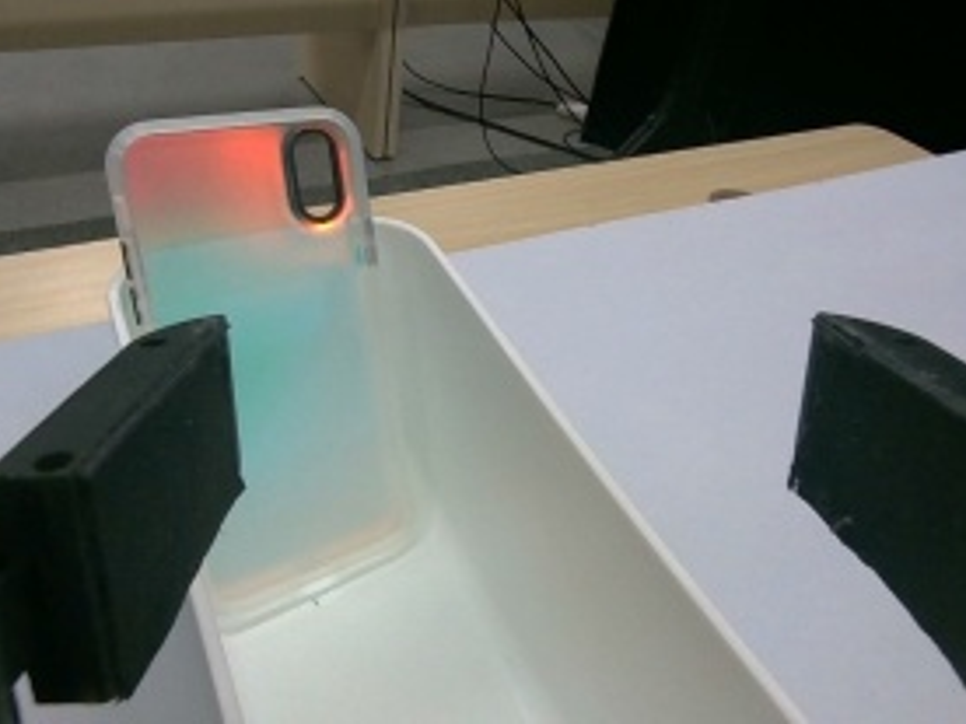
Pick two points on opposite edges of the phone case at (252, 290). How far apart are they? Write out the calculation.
Physical size ~ 14.9 cm
Edges: (228, 118), (297, 599)
Size in pixels = sqrt((297 - 228)**2 + (599 - 118)**2) = 486 px
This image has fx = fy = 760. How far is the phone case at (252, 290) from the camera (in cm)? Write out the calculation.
Distance = focal length * physical size / size in pixels = 760 * 14.9 / 486 = 23.3 cm
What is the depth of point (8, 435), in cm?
29.0
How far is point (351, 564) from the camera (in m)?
0.248
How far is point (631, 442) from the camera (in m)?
0.321
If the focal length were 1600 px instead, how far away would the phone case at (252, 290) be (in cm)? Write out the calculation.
Distance = focal length * physical size / size in pixels = 1600 * 14.9 / 486 = 49.1 cm
